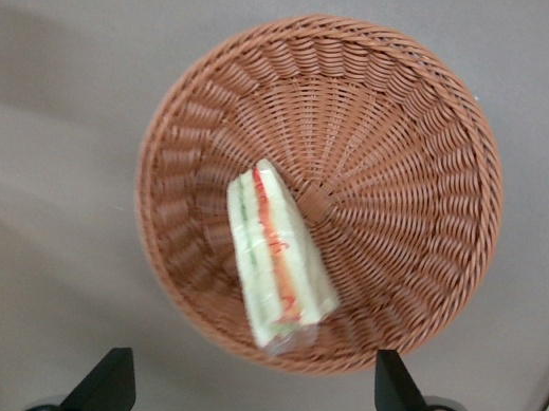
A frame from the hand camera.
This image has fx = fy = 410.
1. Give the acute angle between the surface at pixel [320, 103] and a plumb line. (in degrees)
86
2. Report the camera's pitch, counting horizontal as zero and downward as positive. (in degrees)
76
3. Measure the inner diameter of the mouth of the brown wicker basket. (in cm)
27.5
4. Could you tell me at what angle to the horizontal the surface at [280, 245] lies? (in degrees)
41
